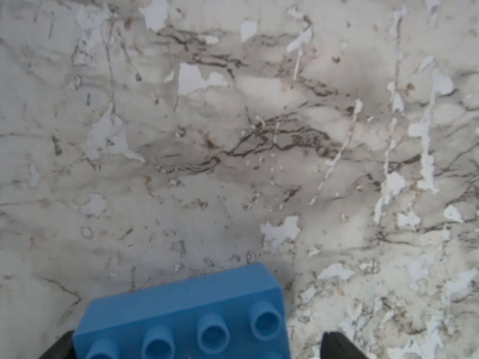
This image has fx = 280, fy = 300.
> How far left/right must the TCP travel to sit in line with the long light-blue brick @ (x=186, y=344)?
From here, 4 mm to the left.
